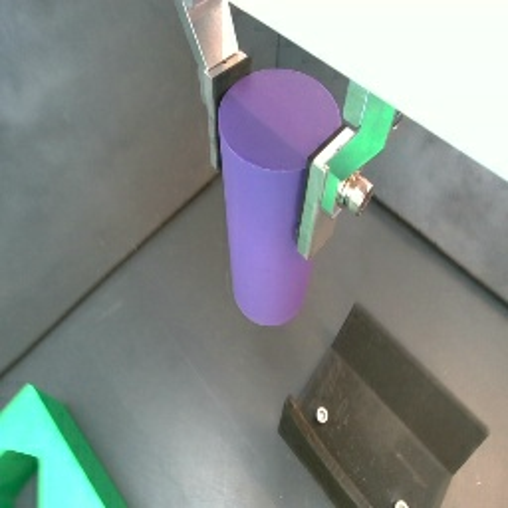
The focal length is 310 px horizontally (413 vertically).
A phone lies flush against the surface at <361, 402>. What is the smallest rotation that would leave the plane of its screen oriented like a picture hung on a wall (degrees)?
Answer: 89
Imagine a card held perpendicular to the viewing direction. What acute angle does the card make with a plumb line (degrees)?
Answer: 56
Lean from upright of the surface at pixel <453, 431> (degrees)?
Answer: 39
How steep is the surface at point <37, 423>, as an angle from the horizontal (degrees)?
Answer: 1
